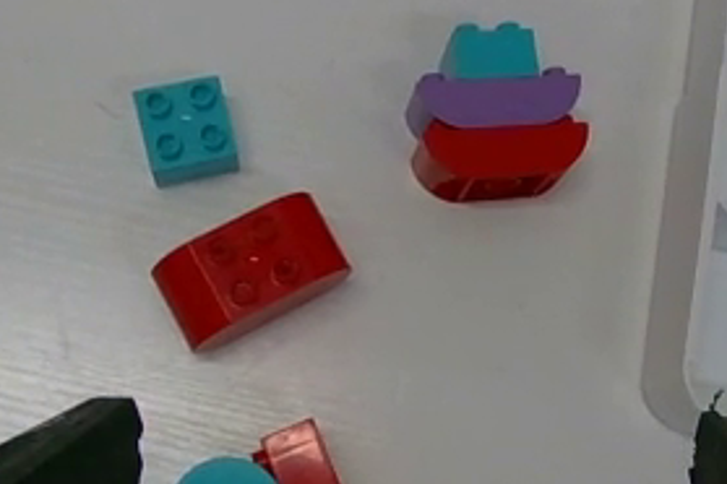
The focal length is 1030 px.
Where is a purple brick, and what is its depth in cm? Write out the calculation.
Position in the image: (493, 100)
Edge pixels: (408, 106), (579, 89)
Size in the image = √((579 − 408)² + (106 − 89)²) = 172 px
Actual size ≈ 6.4 cm
Depth = focal length × actual size ÷ size in the image = 1030 × 6.4 ÷ 172 = 38.3 cm
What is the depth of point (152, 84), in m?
0.386
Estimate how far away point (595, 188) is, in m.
0.411
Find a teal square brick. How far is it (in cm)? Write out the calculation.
Position in the image: (181, 118)
Edge pixels: (176, 83), (197, 175)
Size in the image = √((197 − 176)² + (175 − 83)²) = 94 px
Actual size ≈ 3.4 cm
Depth = focal length × actual size ÷ size in the image = 1030 × 3.4 ÷ 94 = 37.3 cm
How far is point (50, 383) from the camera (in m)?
0.361
